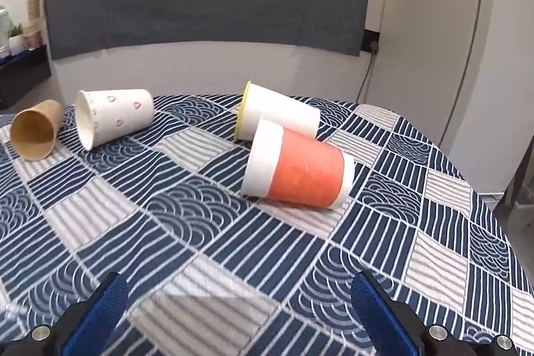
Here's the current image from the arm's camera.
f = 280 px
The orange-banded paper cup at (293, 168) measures 5.7 cm across.
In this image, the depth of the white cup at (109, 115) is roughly 28.5 cm.
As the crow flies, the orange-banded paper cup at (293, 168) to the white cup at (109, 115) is 21.2 cm.
